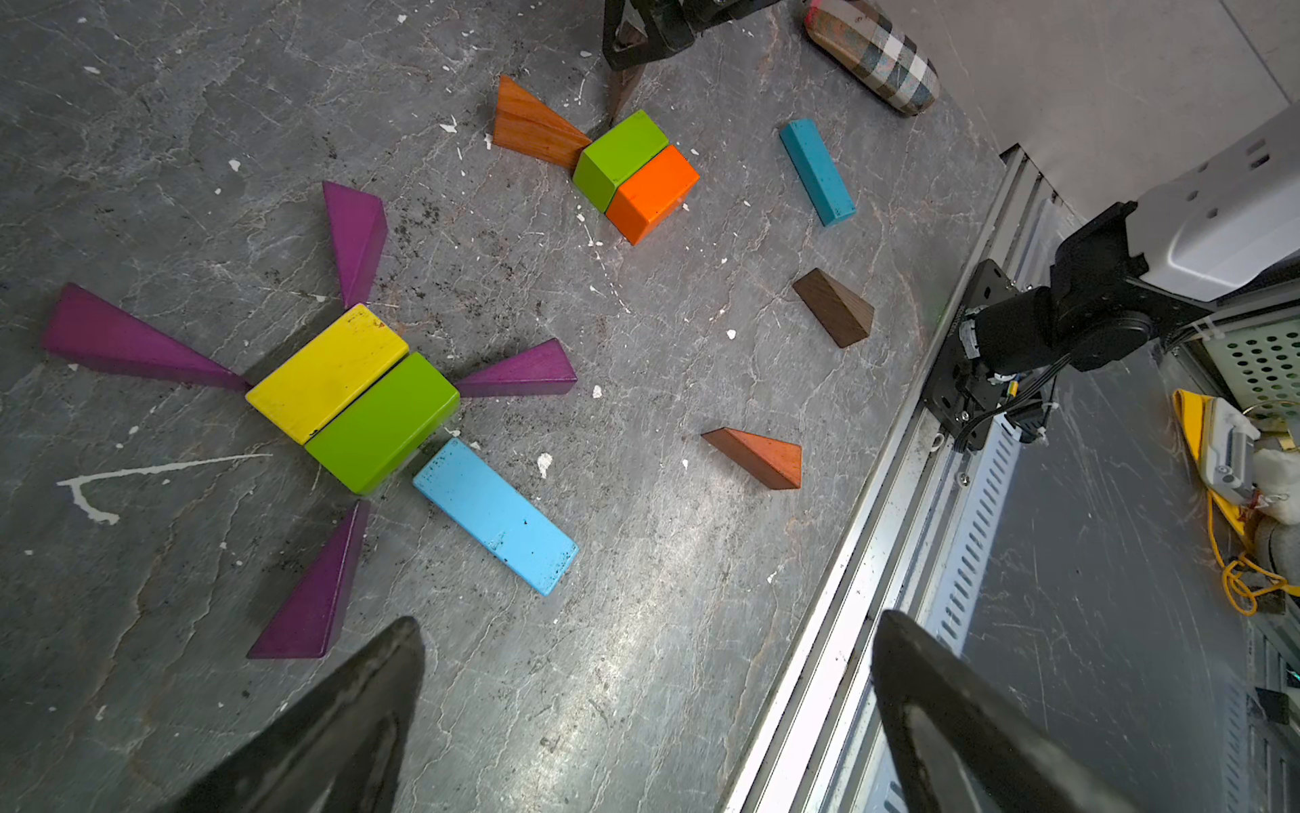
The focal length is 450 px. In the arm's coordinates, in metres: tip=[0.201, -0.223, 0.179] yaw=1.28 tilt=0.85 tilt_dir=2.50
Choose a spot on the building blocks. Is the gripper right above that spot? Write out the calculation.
Building blocks: at (327, 372)
Spot straight below the gripper: (539, 588)
Error right in the image ≈ -0.103 m
Error up in the image ≈ 0.088 m
Image right, in the arm's axes = (cos(yaw), sin(yaw)) = (cos(1.28), sin(1.28)) = (0.287, 0.958)
Image up, in the arm's axes = (-sin(yaw), cos(yaw)) = (-0.958, 0.287)
Move = error right × image right + error up × image up = -0.103 × (0.287, 0.958) + 0.088 × (-0.958, 0.287) = (-0.114, -0.073) m
Goal = tip + move = (0.201, -0.223) + (-0.114, -0.073) = (0.087, -0.296) m
Length of the move = √((-0.114)² + (-0.073)²) = 0.135 m
Lined up (within 0.02 m)? 0.135 ≥ 0.02, so no
